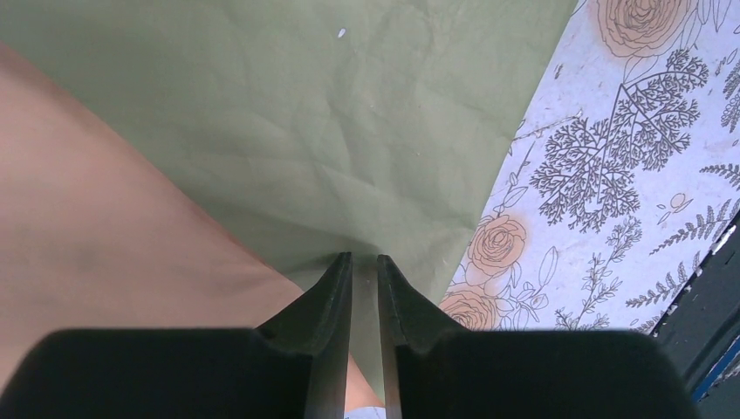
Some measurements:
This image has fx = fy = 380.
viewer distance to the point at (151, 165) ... 12.3 cm
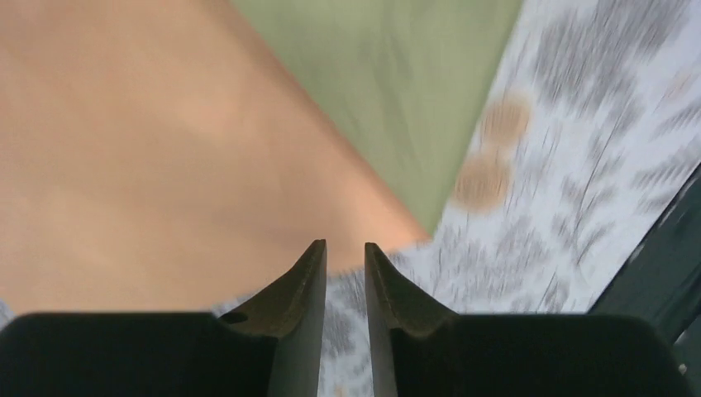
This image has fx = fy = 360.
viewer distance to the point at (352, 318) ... 28.2 cm
